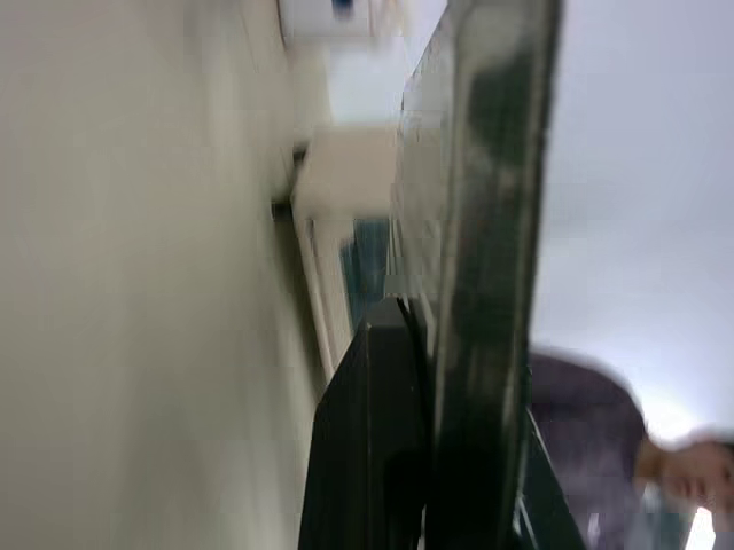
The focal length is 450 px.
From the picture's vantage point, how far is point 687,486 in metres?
0.856

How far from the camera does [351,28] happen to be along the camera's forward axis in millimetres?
425

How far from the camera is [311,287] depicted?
32.9cm

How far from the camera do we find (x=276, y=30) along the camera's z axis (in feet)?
1.152

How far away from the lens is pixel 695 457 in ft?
2.820

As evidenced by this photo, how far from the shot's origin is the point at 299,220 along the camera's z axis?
1.016ft

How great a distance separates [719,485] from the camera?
0.834 m

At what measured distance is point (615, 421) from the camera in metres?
0.908

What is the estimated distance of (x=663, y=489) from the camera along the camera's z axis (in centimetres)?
87.9
